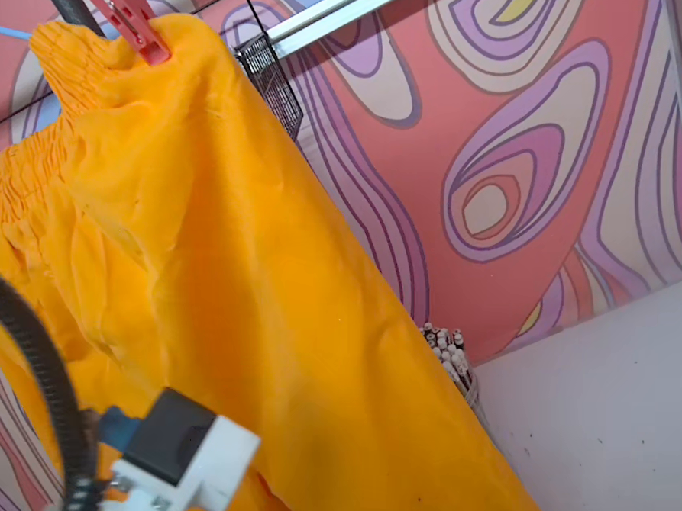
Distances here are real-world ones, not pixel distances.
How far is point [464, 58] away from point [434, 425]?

Approximately 0.421 m.

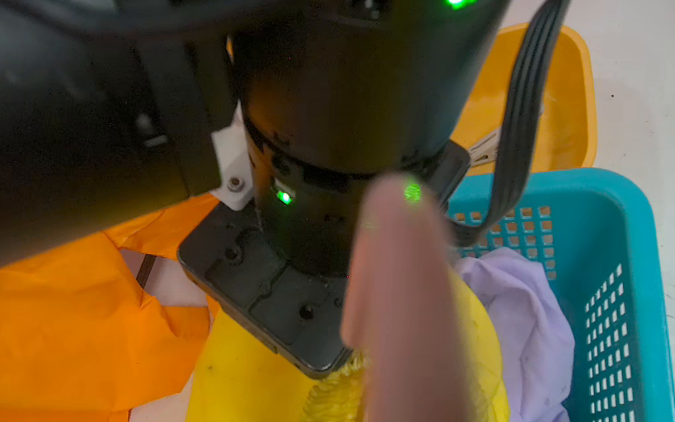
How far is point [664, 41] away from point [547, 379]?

Approximately 0.304 m.

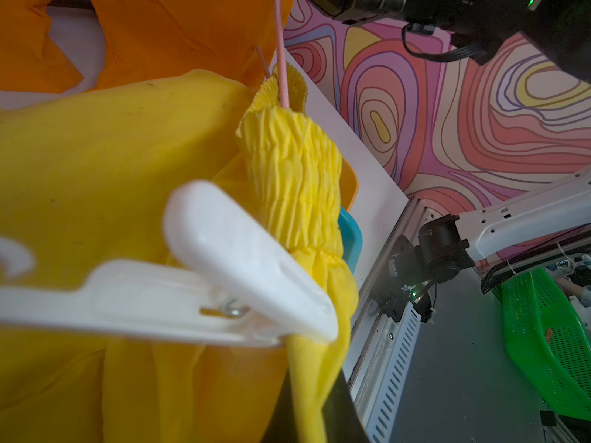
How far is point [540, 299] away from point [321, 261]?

Approximately 1.037 m.

